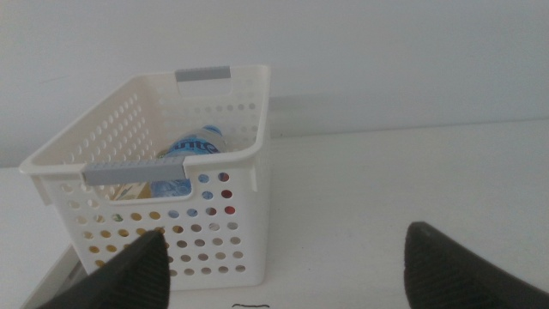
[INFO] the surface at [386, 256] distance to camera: 37.8 centimeters
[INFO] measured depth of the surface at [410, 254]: 11.4 centimeters
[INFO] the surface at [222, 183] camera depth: 29.0 centimeters
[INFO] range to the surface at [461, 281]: 8.6 centimeters
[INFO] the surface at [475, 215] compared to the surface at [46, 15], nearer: the surface at [475, 215]
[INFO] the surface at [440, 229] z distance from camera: 40.4 centimeters
